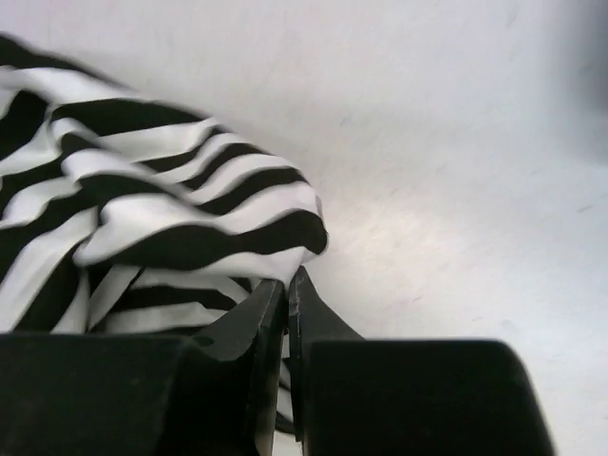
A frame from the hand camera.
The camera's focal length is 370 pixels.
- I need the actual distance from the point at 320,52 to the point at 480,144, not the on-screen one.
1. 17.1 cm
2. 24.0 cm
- 1
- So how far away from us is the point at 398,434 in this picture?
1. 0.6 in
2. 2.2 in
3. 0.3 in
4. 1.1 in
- 4
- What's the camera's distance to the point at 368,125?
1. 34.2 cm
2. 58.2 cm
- 1
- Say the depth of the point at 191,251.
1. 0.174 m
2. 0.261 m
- 1
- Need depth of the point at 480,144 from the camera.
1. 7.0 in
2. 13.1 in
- 2
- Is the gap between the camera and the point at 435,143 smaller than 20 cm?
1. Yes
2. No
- 2
